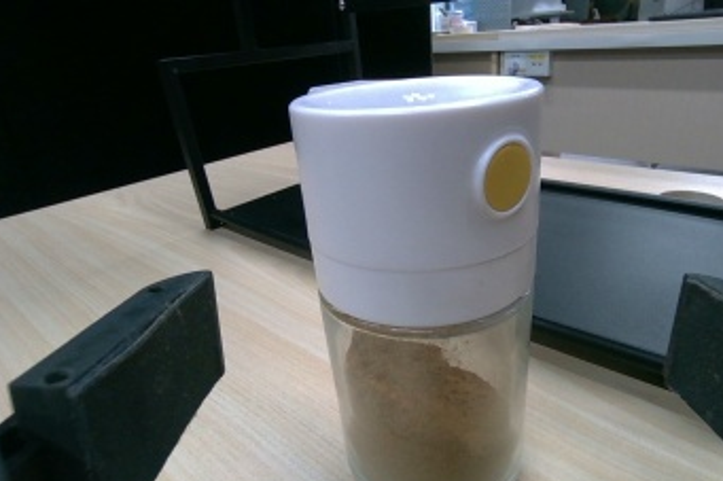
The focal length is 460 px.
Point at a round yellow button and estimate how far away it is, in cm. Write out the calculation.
Pixel: (505, 183)
Edge pixels: (500, 211), (514, 142)
Apparent span = sqrt((514 - 500)^2 + (211 - 142)^2) = 70 px
Physical span: about 1.6 cm
Distance from the camera = focal length * physical span / apparent span = 460 * 1.6 / 70 = 10.5 cm
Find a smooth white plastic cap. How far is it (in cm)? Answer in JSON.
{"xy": [418, 147], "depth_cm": 9.9}
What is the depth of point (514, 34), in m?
1.62
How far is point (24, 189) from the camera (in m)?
1.13
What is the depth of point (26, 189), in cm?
113.6
